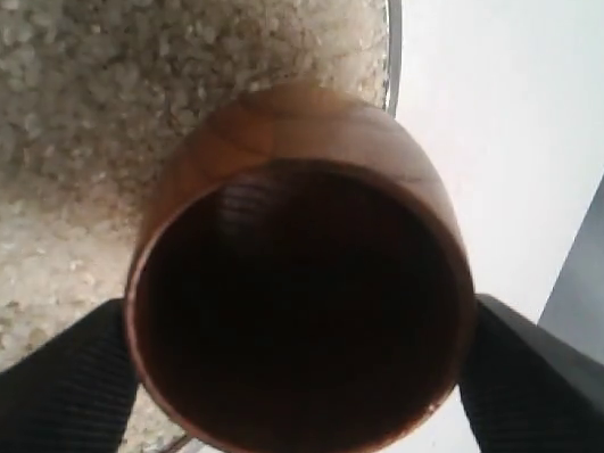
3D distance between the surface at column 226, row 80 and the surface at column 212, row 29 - 1.5 centimeters.
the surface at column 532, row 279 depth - 43.9 centimeters.
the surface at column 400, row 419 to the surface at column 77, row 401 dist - 6.5 centimeters.
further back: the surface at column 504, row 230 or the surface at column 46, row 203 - The surface at column 504, row 230.
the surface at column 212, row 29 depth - 14.5 centimeters.
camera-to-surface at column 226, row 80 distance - 15.4 centimeters.
